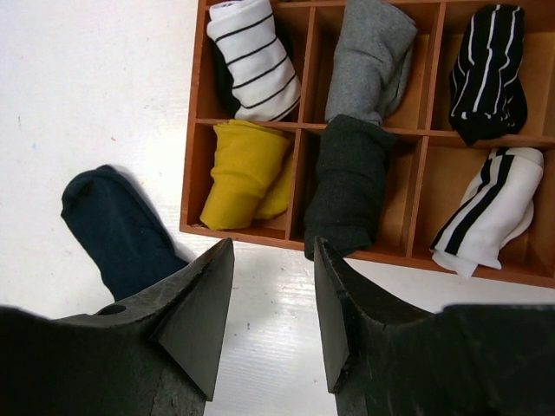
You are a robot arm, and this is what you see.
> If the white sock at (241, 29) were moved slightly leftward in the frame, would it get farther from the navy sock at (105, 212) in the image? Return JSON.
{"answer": "no"}
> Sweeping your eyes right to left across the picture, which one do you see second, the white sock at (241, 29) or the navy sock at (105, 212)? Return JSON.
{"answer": "the navy sock"}
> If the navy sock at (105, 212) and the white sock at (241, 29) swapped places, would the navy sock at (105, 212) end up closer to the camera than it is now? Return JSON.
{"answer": "yes"}
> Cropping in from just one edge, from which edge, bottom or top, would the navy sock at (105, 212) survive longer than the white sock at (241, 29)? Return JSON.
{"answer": "top"}
